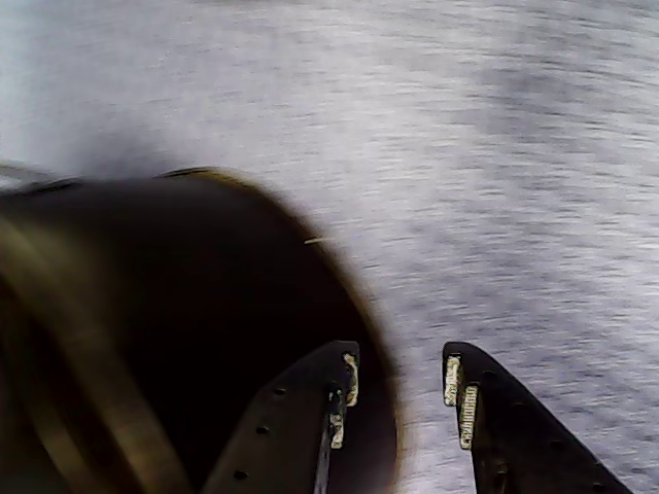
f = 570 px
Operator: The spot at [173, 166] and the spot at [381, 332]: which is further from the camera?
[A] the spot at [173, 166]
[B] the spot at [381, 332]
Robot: [A] the spot at [173, 166]
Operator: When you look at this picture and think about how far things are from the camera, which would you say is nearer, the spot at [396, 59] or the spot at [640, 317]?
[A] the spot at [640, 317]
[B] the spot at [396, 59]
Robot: [A] the spot at [640, 317]
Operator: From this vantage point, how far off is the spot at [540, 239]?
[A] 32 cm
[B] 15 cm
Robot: [B] 15 cm
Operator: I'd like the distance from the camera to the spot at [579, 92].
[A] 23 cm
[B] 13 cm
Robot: [B] 13 cm
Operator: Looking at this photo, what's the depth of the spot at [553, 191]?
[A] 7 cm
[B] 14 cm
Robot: [B] 14 cm
